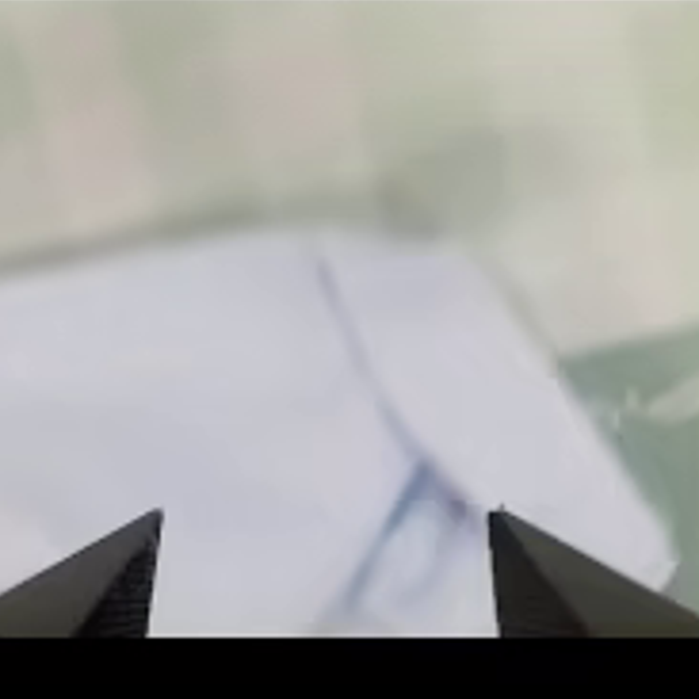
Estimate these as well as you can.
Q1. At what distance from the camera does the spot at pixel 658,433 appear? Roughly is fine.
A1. roughly 0.26 metres

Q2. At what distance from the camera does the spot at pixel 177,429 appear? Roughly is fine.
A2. roughly 0.33 metres

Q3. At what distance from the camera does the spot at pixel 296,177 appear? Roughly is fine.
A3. roughly 0.29 metres

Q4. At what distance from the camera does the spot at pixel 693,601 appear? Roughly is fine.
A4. roughly 0.27 metres

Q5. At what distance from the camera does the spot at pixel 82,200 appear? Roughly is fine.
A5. roughly 0.32 metres

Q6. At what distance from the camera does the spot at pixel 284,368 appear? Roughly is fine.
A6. roughly 0.31 metres

